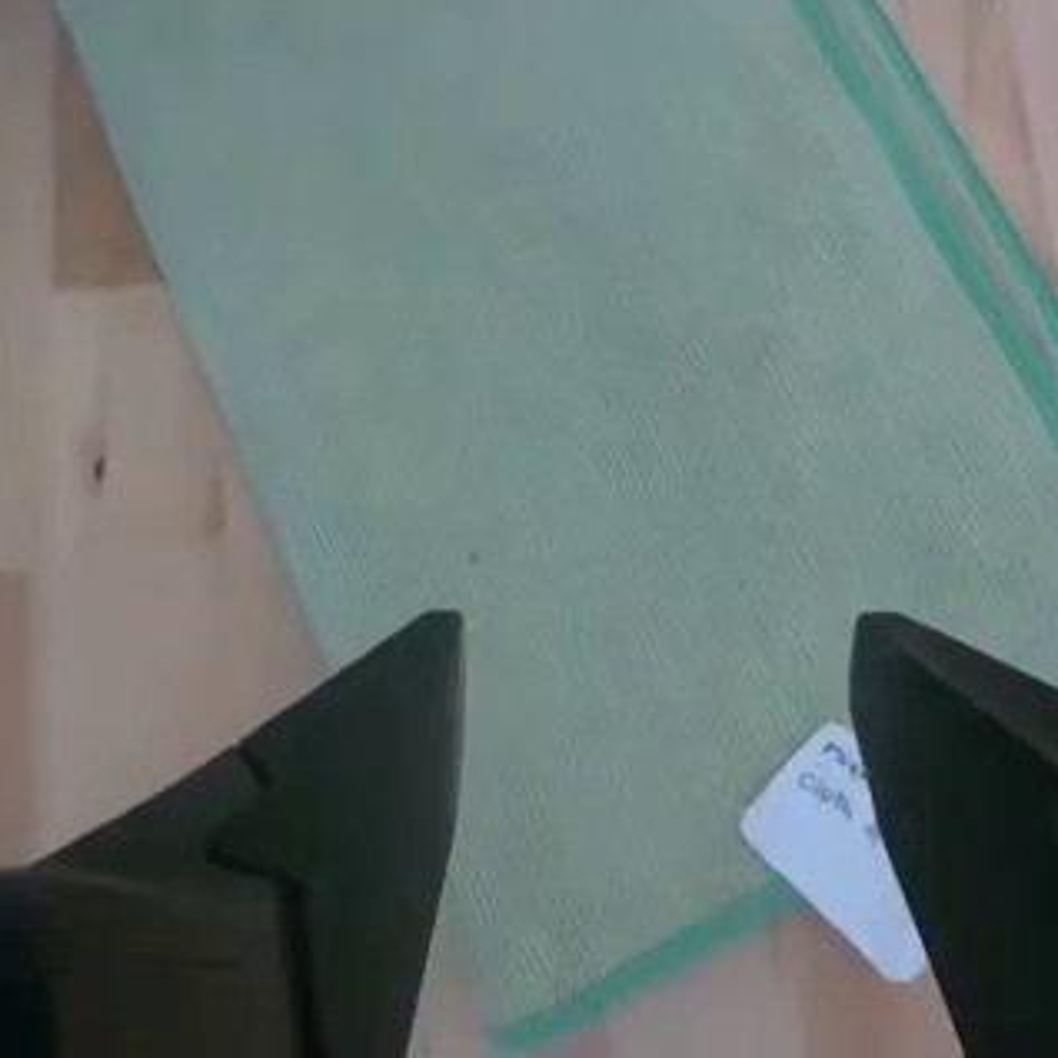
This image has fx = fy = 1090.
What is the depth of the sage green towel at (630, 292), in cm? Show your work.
Real span ≈ 20.3 cm
Edge pixels: (256, 479), (949, 133)
Span in the image = sqrt((949 - 256)^2 + (479 - 133)^2) = 775 px
Depth = focal length * real span / span in the image = 1090 * 20.3 / 775 = 28.6 cm
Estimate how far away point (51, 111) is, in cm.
30.1
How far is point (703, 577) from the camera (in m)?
0.268
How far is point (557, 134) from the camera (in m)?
0.292
